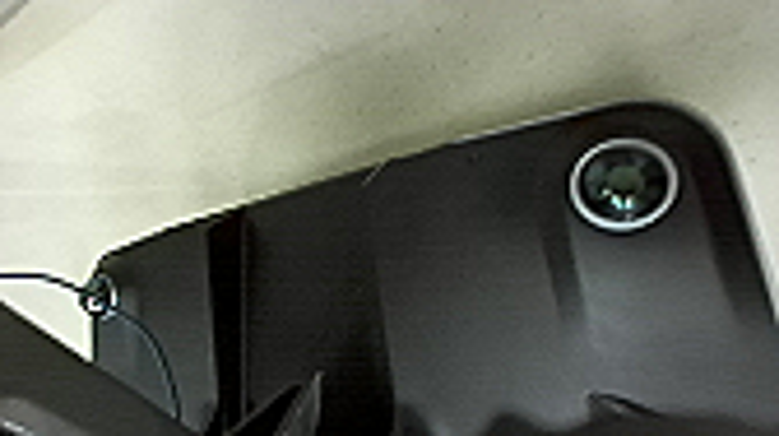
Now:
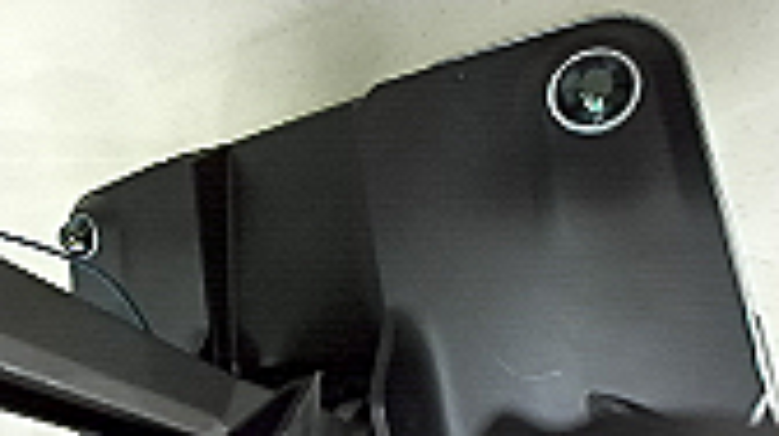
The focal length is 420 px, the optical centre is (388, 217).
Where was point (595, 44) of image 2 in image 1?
[623, 133]
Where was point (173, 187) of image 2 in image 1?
[190, 251]
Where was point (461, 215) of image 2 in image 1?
[475, 309]
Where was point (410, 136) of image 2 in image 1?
[421, 219]
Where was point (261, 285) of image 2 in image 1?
[272, 356]
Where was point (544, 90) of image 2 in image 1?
[567, 179]
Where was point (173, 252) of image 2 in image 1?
[186, 319]
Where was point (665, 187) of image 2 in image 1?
[709, 297]
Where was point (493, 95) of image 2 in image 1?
[510, 180]
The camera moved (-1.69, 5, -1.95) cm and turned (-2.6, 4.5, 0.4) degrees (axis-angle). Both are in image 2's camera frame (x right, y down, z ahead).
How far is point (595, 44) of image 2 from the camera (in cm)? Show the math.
In image 1: (623, 133)
Lens distortion: small
Without the rotation = (623, 133) rotated by (2.6, -4.5, -0.4) degrees = (583, 115)
Disparity in y = 115 - 44 = 71 px
Pixels from centre = 115 - 217 = -102 px
Depth = (focal length × move down - pixels from centre × move ahead) / disparity = (420 × 5 - (-102) × (-1.95)) / 71 = (2100 - 198.9) / 71 = 1901.1 / 71 = 26.8 cm
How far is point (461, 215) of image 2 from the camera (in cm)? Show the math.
In image 1: (475, 309)
Lens distortion: small
Without the rotation = (475, 309) rotated by (2.6, -4.5, -0.4) degrees = (441, 288)
Disparity in y = 288 - 215 = 73 px
Pixels from centre = 288 - 217 = 71 px
Depth = (focal length × move down - pixels from centre × move ahead) / disparity = (420 × 5 - 71 × (-1.95)) / 73 = (2100 - (-138.45)) / 73 = 2238.45 / 73 = 30.7 cm
